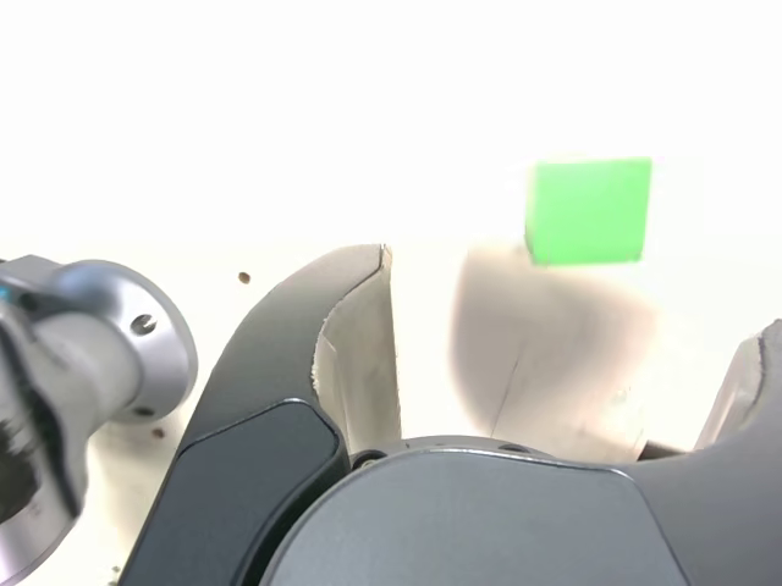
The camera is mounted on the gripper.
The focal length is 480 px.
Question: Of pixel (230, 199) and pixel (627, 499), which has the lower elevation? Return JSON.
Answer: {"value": "pixel (230, 199)"}

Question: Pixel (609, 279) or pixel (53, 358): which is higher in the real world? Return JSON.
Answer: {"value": "pixel (53, 358)"}

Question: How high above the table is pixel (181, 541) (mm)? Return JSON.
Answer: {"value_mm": 190}

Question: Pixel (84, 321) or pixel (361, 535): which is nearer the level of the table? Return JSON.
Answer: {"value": "pixel (84, 321)"}

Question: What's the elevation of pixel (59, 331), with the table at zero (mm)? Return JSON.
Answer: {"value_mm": 44}

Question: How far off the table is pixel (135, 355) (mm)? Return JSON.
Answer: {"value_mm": 21}

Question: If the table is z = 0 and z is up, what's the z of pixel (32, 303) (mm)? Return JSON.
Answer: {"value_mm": 33}

